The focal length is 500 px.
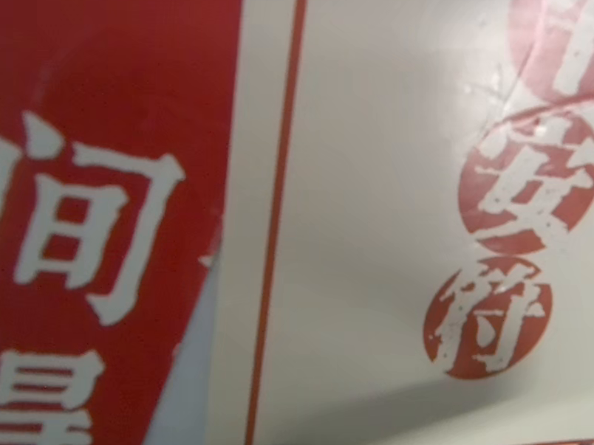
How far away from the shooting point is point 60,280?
7.9cm

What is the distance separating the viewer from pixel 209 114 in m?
0.070

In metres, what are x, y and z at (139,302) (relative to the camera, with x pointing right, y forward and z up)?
(-0.022, 0.082, -0.011)

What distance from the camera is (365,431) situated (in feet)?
0.328

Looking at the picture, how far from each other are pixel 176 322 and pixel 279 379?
20mm

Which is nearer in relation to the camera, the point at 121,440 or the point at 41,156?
the point at 41,156

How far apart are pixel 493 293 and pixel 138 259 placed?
0.060 m

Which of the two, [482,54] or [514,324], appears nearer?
[482,54]

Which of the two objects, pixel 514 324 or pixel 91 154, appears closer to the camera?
pixel 91 154

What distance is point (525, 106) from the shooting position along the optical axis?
0.074 metres

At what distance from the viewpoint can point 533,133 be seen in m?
0.076

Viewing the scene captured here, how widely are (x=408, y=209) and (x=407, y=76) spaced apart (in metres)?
0.021

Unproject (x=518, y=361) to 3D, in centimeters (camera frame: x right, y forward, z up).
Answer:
(4.6, 9.8, -2.7)

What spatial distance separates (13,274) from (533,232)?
8.0cm

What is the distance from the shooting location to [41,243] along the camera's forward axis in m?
0.076

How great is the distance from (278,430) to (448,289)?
3.9 centimetres

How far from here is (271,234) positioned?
7.9 centimetres

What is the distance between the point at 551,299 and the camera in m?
0.092

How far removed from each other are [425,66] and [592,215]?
4.5cm

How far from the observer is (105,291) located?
8.0cm

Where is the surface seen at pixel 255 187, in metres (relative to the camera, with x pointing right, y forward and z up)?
(-0.005, 0.076, 0.005)
